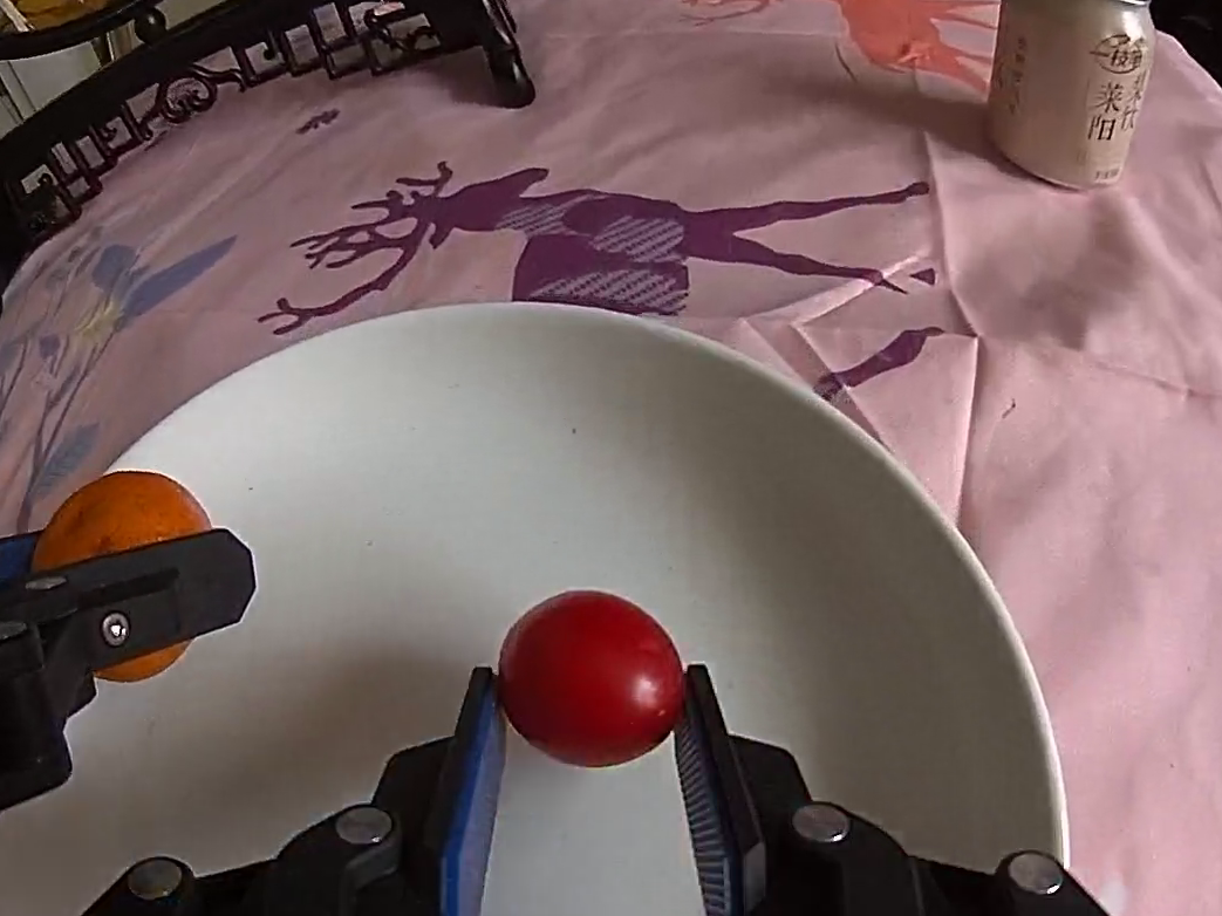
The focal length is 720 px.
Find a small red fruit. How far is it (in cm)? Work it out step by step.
Position in the image: (589, 678)
Edges: (498, 679), (683, 679)
Apparent span = 683 - 498 = 185 px
Actual span ≈ 3.0 cm
Depth = focal length × actual span / apparent span = 720 × 3.0 / 185 = 11.7 cm
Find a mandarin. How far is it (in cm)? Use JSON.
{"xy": [127, 526], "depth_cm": 12.1}
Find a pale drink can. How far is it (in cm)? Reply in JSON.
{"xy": [1073, 82], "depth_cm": 18.6}
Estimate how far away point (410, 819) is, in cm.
8.2
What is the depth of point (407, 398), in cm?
18.3
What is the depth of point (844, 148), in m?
0.249
